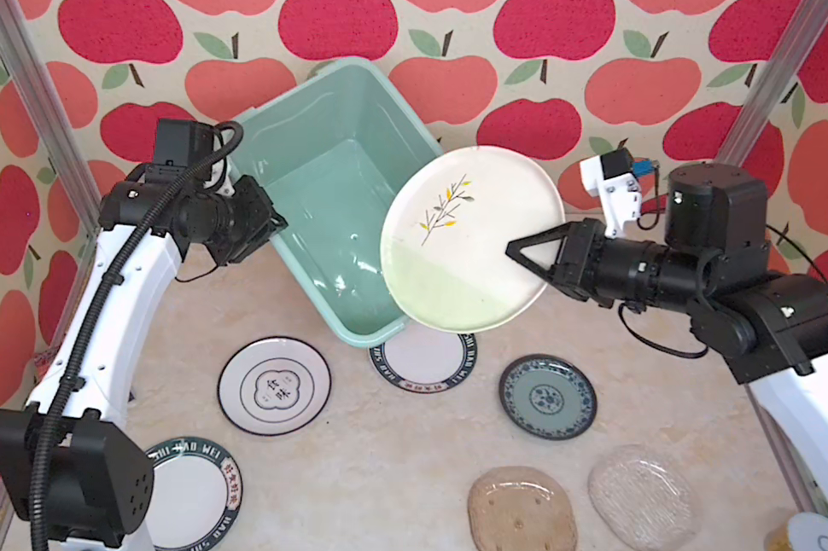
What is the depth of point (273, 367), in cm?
101.4
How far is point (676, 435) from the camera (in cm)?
94.8
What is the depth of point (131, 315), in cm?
51.5
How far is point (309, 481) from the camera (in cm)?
92.4
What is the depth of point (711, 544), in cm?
84.1
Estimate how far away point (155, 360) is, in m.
1.035
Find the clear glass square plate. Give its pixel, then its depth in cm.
(644, 494), 88.9 cm
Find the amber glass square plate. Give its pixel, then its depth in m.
(522, 521), 0.868 m
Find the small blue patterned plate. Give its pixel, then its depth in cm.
(551, 397), 98.4 cm
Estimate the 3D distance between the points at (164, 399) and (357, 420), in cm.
30.7
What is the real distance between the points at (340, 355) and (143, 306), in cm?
52.8
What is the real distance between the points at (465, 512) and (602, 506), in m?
0.196
